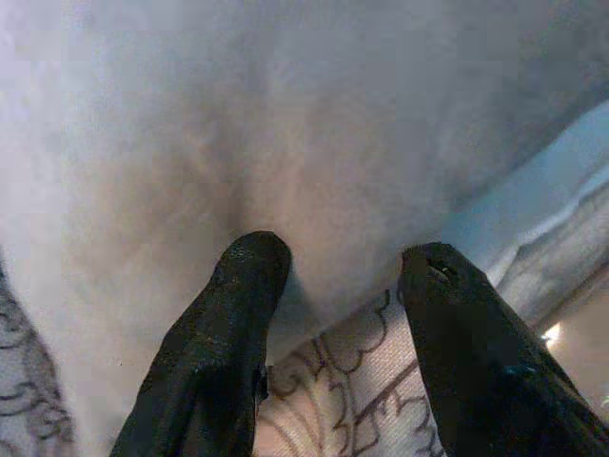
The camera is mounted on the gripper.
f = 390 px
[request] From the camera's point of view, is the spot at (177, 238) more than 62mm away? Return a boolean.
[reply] true
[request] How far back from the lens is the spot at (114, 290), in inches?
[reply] The spot at (114, 290) sits about 3.9in away.
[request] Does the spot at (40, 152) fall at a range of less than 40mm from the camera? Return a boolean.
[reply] false
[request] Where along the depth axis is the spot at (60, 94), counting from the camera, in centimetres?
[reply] Around 8.4cm.
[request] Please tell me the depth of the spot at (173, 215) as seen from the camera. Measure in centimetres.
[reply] Depth: 9.3cm.
